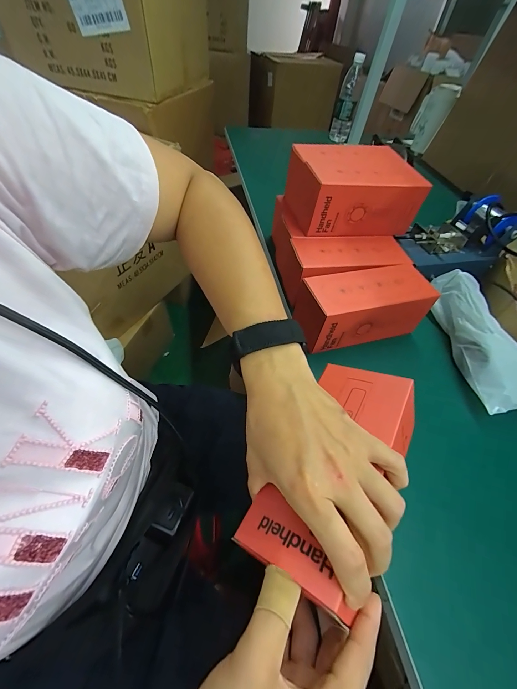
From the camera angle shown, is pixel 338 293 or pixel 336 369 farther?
pixel 338 293

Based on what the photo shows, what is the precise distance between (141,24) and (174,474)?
104.2 centimetres

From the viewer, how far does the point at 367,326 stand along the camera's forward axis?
0.40 meters

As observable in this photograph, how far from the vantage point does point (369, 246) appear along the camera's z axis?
1.502 ft

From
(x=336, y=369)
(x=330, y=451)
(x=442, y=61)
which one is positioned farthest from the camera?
(x=442, y=61)

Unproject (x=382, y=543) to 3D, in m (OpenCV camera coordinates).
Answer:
(0.075, 0.121, 0.171)

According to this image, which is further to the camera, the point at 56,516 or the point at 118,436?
the point at 118,436

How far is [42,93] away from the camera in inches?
6.67

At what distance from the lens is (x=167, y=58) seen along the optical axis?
80.4 cm

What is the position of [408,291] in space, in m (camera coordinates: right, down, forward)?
(0.206, -0.073, 0.389)

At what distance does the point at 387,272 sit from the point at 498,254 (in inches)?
9.82

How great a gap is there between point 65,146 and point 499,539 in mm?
522

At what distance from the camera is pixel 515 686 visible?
30.1 centimetres

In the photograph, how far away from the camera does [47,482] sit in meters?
0.17

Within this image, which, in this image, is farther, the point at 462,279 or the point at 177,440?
the point at 462,279

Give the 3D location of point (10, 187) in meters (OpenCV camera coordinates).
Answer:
(-0.140, -0.089, 0.159)

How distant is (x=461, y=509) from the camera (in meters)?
0.32

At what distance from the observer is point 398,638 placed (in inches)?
9.46

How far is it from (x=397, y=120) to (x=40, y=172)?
223.1 centimetres

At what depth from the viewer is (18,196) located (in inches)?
6.49

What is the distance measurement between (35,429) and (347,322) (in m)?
0.34

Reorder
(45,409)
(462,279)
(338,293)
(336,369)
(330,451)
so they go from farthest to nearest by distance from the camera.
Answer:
(462,279), (338,293), (336,369), (330,451), (45,409)

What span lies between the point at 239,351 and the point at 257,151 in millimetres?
1127
